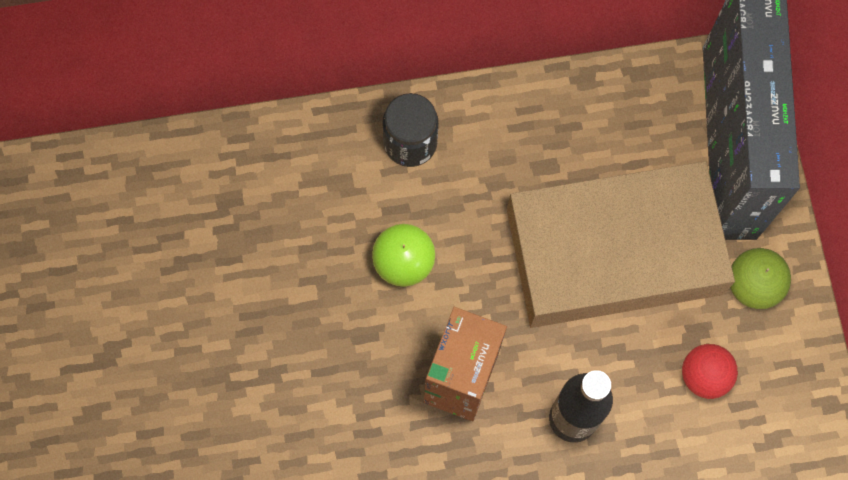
Input: 0.15 m: is the ball wider than that? True or false?
Output: false
